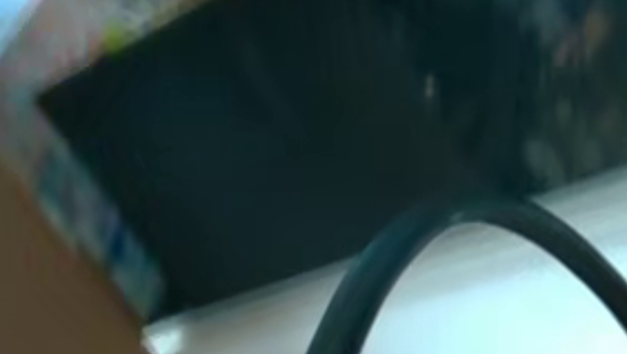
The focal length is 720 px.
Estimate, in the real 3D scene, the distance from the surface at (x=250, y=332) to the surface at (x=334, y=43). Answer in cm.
41.8 cm

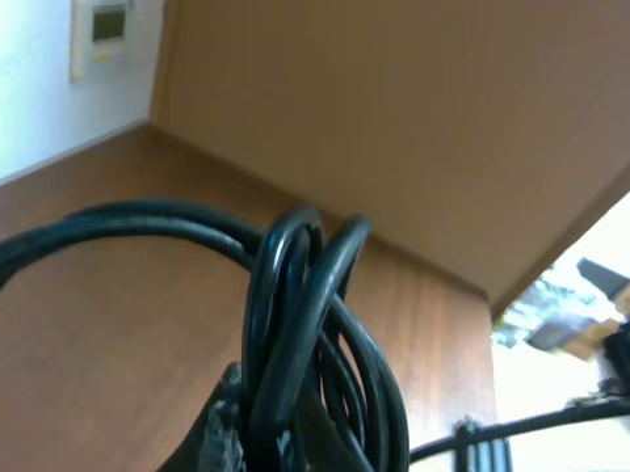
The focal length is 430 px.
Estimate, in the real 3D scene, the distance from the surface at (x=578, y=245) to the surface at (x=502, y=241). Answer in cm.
12.1 cm

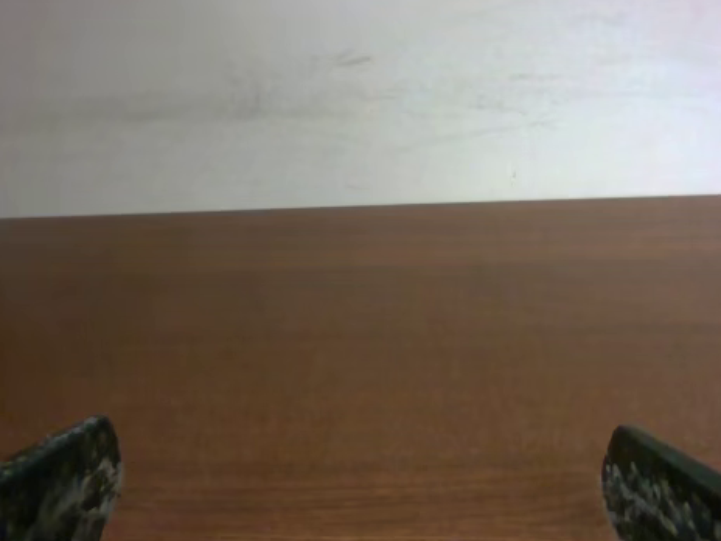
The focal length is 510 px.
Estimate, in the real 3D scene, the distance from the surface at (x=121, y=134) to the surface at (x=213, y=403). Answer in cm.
39.7 cm

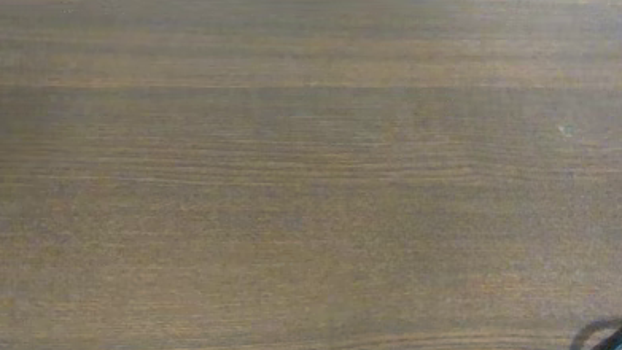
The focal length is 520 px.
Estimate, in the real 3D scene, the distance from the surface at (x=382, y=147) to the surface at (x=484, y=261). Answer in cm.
13.1 cm

